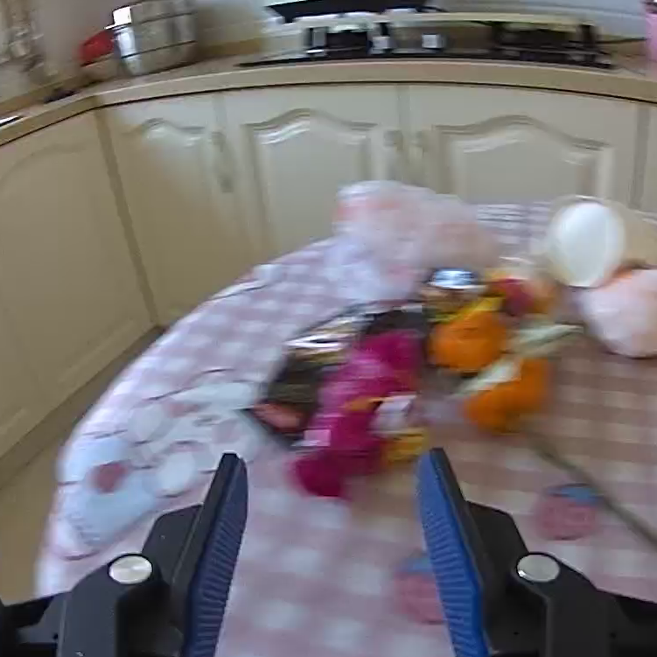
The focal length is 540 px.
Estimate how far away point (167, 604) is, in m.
0.072
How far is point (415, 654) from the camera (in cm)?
15.6
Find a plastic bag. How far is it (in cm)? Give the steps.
Pixel: (399, 234)
Endpoints: (333, 242), (496, 242)
Span in the image = 496 - 333 = 163 px
True span: about 11.4 cm
Distance from the camera = focal length * true span / span in the image = 540 * 11.4 / 163 = 37.8 cm
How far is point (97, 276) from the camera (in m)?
1.345
